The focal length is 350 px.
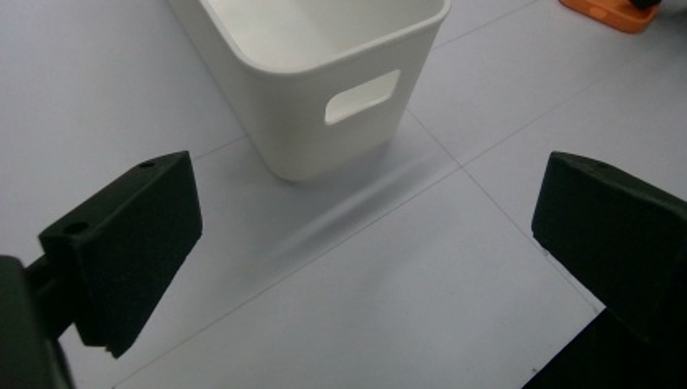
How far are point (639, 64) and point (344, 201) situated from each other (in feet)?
0.883

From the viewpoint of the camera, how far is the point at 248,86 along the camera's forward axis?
0.463 ft

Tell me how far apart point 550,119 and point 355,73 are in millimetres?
173

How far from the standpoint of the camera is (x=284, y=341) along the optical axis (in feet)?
0.553

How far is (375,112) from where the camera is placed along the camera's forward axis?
0.183 metres

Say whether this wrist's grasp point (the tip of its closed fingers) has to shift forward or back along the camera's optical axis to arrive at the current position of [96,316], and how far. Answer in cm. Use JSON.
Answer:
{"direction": "back", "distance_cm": 4.7}

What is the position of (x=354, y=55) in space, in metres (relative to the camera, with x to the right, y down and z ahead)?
(0.004, -0.053, 0.134)

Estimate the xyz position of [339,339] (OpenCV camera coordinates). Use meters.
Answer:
(-0.002, 0.070, 0.171)

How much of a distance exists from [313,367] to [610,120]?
0.258m

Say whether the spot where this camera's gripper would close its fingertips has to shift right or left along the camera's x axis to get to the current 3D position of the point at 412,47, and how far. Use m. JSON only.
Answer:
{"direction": "right", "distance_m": 0.025}

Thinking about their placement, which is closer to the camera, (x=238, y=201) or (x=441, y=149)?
(x=238, y=201)

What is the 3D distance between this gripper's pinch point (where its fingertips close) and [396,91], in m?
0.087

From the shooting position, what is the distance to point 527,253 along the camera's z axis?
0.650ft

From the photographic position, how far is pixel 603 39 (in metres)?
0.289

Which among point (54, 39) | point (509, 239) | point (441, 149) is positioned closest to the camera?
point (509, 239)

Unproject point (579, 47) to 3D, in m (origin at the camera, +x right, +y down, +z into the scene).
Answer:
(0.191, -0.119, 0.283)

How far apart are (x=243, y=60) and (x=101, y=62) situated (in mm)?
183

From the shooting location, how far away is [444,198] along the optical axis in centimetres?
21.1

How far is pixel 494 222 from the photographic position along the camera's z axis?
0.206 metres

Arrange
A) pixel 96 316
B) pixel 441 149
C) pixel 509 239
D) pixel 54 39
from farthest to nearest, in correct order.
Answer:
pixel 54 39, pixel 441 149, pixel 509 239, pixel 96 316

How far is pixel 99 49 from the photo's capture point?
24.9cm

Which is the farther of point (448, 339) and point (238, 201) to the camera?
point (238, 201)

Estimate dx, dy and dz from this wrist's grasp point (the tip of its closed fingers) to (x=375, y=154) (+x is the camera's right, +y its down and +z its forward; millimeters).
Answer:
(15, -21, 114)

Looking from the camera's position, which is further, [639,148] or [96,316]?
[639,148]

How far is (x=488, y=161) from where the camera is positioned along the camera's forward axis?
8.88 inches

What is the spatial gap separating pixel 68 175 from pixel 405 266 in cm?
19.9

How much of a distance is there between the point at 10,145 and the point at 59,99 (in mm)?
39
